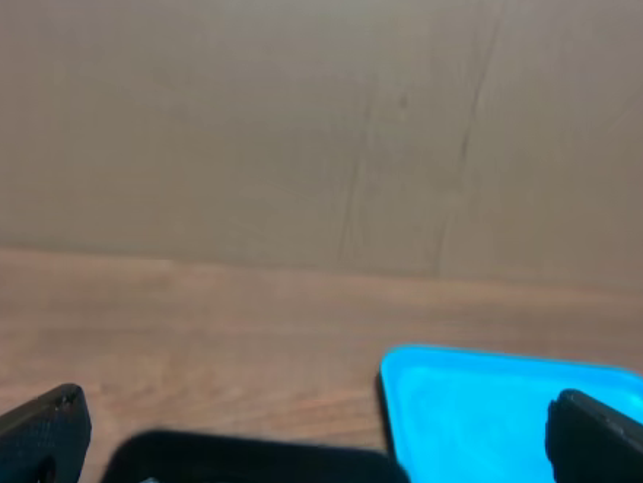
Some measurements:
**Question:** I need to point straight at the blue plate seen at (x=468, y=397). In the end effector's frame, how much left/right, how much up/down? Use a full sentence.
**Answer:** The alignment correction needed for the blue plate seen at (x=468, y=397) in gripper coordinates is 141 millimetres to the right and 255 millimetres down.

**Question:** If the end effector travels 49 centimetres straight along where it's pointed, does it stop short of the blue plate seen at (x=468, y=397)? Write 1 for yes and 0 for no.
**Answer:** 0

